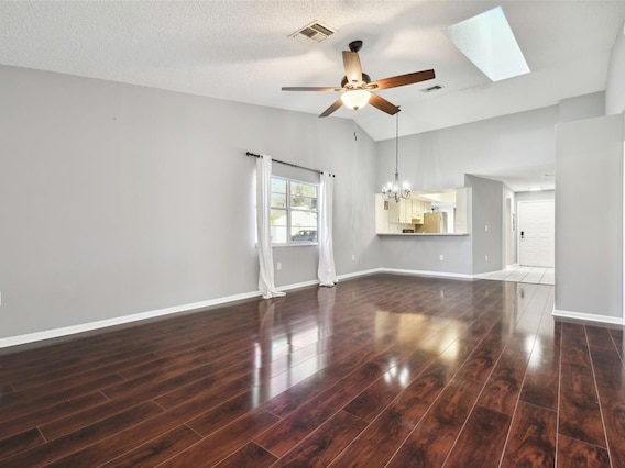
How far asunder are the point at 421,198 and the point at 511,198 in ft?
9.11

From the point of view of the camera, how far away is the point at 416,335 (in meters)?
3.21

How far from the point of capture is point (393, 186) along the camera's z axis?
291 inches

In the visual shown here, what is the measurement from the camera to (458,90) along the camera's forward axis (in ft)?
18.3

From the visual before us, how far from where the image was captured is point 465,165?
22.5 feet

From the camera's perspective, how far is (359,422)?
177cm

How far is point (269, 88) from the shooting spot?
4514 mm

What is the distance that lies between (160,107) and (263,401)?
12.1ft

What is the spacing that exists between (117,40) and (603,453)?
4371 mm

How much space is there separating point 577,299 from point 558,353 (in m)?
1.51

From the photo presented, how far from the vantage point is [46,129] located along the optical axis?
326 cm

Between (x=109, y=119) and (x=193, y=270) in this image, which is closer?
(x=109, y=119)

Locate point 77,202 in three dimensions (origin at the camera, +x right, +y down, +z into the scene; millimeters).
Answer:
(-2459, -326, 3431)

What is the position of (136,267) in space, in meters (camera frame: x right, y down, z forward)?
(-2.07, 0.40, 3.86)

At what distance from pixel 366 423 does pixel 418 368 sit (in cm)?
86

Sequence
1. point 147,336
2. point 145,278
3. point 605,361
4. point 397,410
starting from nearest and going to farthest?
point 397,410, point 605,361, point 147,336, point 145,278

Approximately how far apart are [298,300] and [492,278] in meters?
4.47

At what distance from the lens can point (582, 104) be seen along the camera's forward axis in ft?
17.5

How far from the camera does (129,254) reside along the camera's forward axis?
3.80 metres

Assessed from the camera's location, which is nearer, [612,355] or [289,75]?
[612,355]

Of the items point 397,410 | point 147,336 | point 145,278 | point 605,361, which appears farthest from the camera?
point 145,278

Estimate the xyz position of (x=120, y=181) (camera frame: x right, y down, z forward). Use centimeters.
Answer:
(-219, -59, 373)
